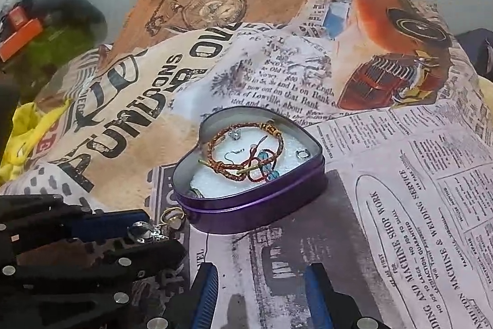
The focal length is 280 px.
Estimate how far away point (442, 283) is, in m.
0.136
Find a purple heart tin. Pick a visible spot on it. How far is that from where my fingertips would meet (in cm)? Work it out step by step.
Where the fingertips would meet: pixel (260, 280), depth ~ 12.9 cm
Purple heart tin: pixel (250, 209), depth ~ 16.7 cm
Ahead = object depth - fingertip depth = 16.7 - 12.9 = 3.8 cm
Right of the fingertips ~ -0.6 cm
Down from the fingertips ~ -3.3 cm
Straight-line distance = sqrt(ahead**2 + right**2 + down**2) = sqrt(3.8**2 + (-0.6)**2 + (-3.3)**2) = 5.1 cm
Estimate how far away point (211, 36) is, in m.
0.301
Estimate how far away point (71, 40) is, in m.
1.131
